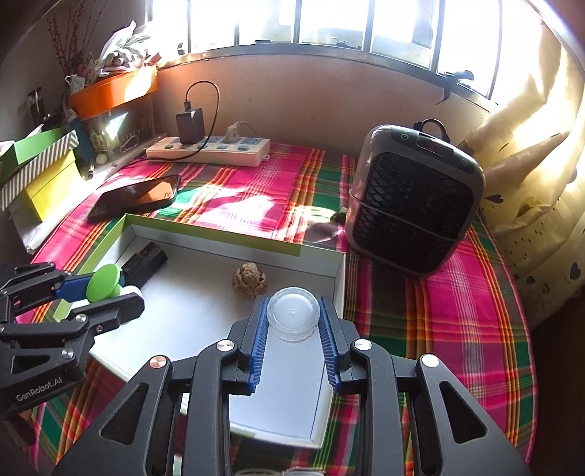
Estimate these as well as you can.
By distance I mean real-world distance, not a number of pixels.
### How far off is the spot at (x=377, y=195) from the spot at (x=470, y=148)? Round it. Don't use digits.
twelve inches

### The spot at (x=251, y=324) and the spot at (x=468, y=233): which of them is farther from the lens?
the spot at (x=468, y=233)

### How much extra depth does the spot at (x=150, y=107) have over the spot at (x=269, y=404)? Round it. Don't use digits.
twelve inches

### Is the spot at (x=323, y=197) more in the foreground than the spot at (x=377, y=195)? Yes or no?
no

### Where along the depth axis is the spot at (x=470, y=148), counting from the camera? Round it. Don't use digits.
eleven inches

